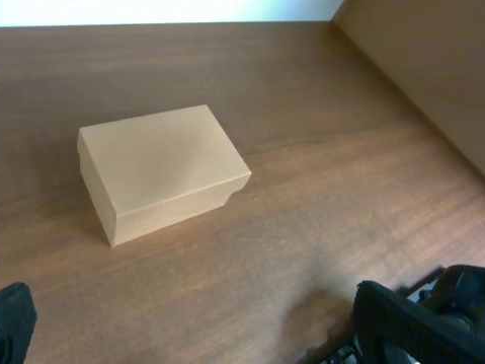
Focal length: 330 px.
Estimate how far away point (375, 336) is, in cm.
8.5
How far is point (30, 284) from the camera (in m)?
0.398
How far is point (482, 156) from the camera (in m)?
0.814
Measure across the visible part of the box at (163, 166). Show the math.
True size ≈ 15.7 cm
Opposite edges: (144, 116), (183, 219)
Size in pixels = √((183 − 144)² + (219 − 116)²) = 110 px
